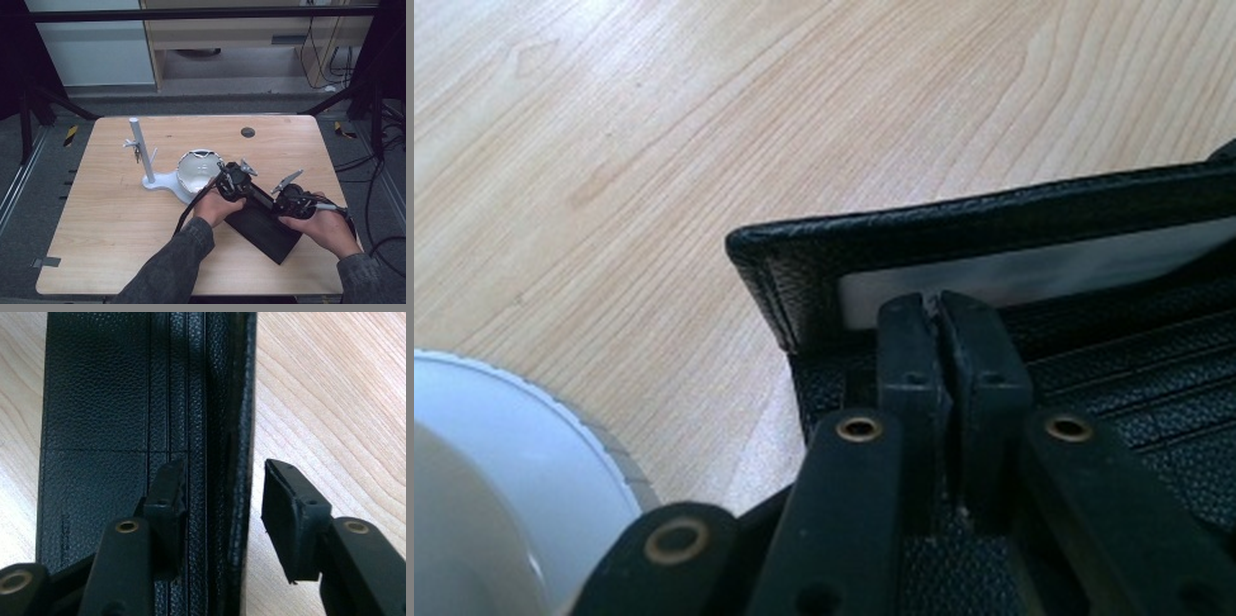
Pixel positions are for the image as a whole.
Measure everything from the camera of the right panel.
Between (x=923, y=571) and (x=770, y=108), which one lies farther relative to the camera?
(x=770, y=108)

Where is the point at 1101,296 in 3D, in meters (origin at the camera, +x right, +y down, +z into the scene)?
(0.076, -0.003, 0.147)

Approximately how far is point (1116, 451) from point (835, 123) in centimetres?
16.2

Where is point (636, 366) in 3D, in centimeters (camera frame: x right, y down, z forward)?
(-5.5, 1.7, 16.9)

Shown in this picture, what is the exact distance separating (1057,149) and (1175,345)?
0.079 m

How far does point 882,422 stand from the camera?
2.85 inches

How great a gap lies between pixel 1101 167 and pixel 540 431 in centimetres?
19.3

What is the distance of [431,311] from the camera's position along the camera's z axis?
0.178 metres

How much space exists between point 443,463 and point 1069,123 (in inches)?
8.06

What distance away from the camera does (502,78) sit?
0.693ft

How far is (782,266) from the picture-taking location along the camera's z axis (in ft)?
0.286

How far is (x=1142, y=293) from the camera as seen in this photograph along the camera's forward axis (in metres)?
0.150

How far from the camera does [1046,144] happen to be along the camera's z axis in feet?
0.634

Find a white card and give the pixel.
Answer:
[1046,273]

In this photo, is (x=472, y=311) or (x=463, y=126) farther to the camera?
(x=463, y=126)

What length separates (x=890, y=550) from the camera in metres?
0.053

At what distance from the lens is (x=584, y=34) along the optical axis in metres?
0.218

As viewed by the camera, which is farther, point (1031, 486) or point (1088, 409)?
point (1088, 409)
